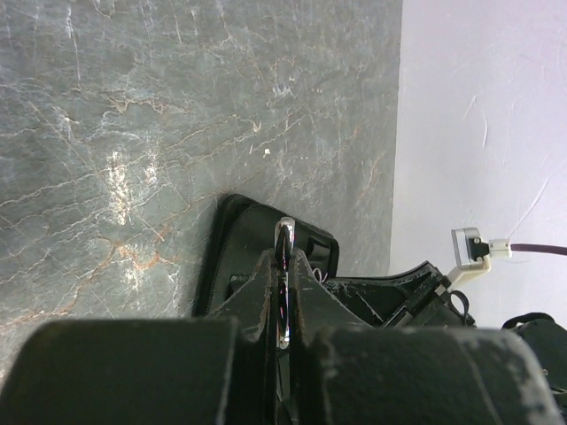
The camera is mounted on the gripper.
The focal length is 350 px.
Looking at this photo, would you say the spot at pixel (506, 42) is nearer to the camera than the spot at pixel (101, 23)?
=> No.
What distance is there between the spot at pixel (445, 44) and the spot at pixel (285, 196)?
=> Approximately 22.2 in.
Check whether the distance from the camera to the spot at pixel (345, 15) is below 7.3 in.
=> No.
distance from camera to the spot at pixel (445, 44)?
=> Close to 26.5 in.
The spot at pixel (538, 81) and the spot at pixel (197, 195): which one is nearer to the camera?
=> Pretty sure it's the spot at pixel (197, 195).
The spot at pixel (285, 196) — depth?
=> Looks like 12.7 in.
